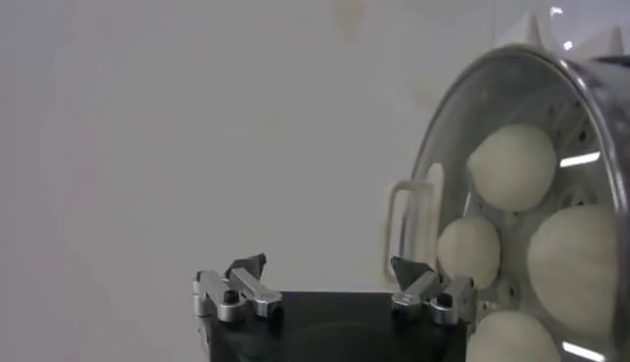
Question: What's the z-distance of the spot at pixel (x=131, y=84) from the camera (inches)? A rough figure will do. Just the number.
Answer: 25

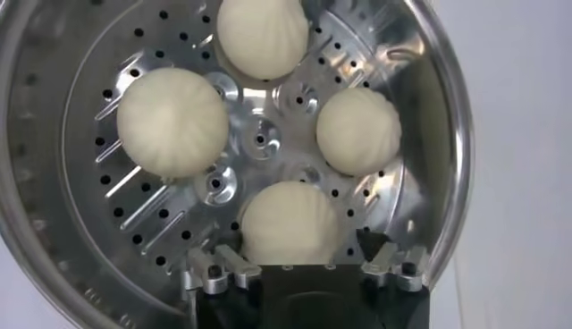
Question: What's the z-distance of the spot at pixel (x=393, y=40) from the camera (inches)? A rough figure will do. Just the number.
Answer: 10

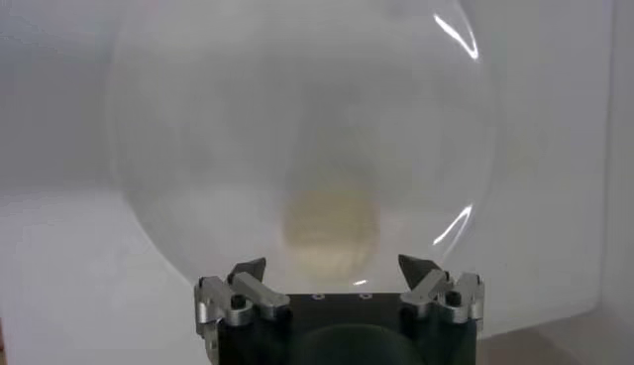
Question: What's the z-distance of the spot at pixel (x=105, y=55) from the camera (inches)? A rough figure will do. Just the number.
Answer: 9

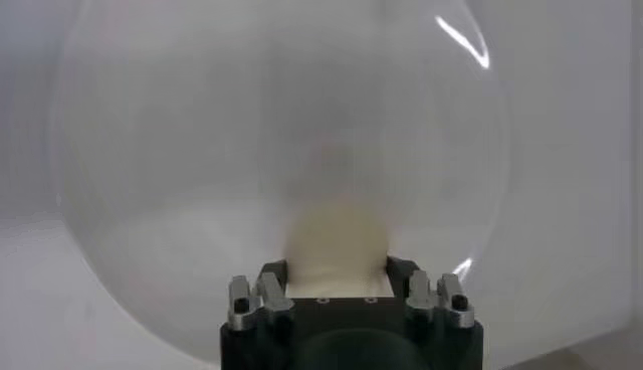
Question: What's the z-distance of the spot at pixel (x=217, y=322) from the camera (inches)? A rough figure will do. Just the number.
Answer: 9

